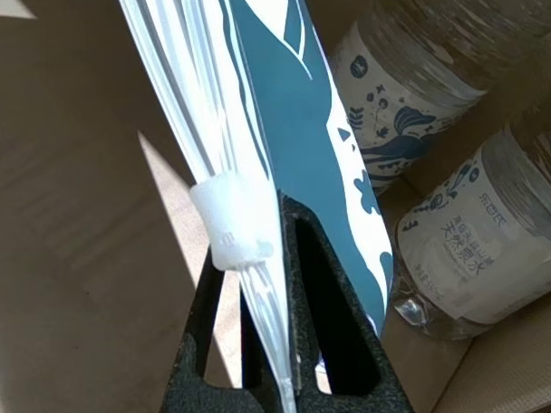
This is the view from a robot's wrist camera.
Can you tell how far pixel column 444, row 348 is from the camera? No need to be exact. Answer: 12 in.
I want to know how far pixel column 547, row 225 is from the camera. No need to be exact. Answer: 10 in.
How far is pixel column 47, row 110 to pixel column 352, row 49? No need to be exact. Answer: 6 in.
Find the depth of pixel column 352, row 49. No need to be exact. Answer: 11 in.
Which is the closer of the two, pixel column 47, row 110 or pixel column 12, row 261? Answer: Pixel column 12, row 261.
